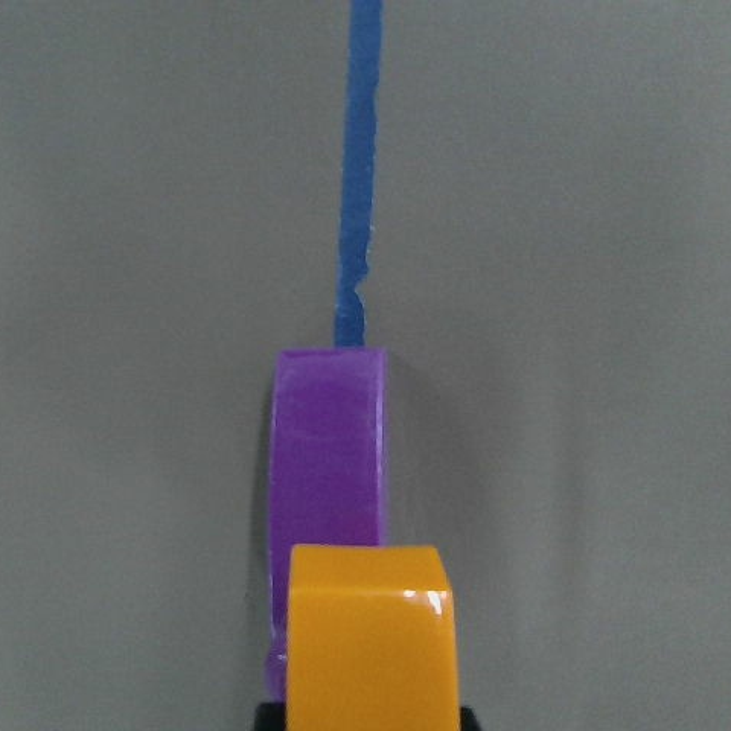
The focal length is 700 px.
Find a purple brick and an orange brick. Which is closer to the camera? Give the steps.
Purple brick: at (328, 457), depth ≈ 19.0 cm
Orange brick: at (369, 631), depth ≈ 12.8 cm
Compare the depths: 12.8 < 19.0
Closer to the camera: orange brick
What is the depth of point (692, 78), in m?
0.20
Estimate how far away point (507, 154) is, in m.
0.21
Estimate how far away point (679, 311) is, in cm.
20.4
